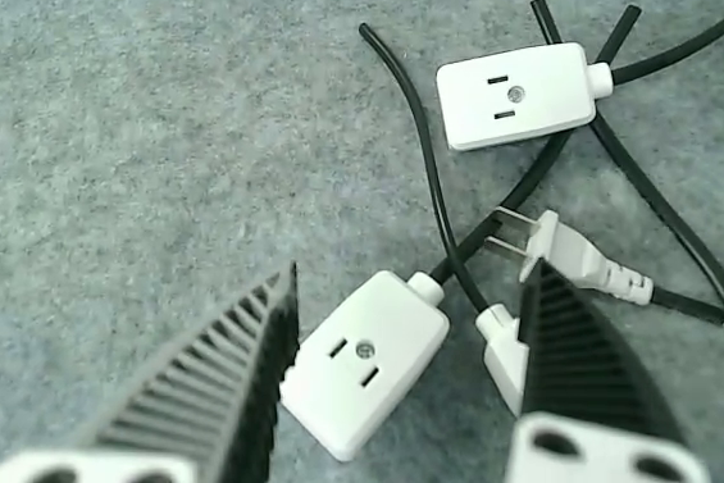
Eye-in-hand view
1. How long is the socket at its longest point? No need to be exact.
It measures roughly 0.06 meters.
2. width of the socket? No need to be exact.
Close to 0.03 meters.
